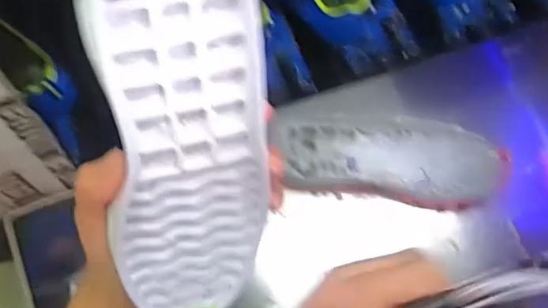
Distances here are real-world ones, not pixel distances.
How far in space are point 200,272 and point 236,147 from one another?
0.296 feet

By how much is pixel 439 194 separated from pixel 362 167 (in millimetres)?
80

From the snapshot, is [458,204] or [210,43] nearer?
[210,43]

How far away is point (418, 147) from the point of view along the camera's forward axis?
1.743 feet

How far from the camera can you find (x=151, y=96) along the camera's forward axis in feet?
0.745

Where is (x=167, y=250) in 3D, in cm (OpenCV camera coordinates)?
(-6.0, 5.4, 28.5)

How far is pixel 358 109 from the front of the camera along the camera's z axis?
0.553 metres

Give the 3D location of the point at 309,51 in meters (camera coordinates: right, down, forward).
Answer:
(0.052, -0.152, 0.755)

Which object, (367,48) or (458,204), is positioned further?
(367,48)

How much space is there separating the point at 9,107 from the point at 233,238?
0.211 m

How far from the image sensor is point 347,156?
522 mm

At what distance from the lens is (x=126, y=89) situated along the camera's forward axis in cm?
21.9

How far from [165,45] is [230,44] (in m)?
0.031

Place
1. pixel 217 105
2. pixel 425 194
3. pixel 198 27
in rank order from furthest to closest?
1. pixel 425 194
2. pixel 217 105
3. pixel 198 27

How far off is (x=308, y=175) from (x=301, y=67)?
0.168 metres

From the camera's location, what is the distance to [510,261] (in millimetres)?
515

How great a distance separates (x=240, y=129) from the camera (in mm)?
253

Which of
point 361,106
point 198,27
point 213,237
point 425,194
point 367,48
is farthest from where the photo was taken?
point 367,48

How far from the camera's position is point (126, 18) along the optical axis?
20.6 cm

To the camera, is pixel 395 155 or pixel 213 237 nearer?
pixel 213 237

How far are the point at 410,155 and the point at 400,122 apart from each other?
37 mm

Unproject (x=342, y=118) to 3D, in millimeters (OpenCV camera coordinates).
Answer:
(73, -37, 540)

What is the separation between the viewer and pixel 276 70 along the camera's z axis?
600mm
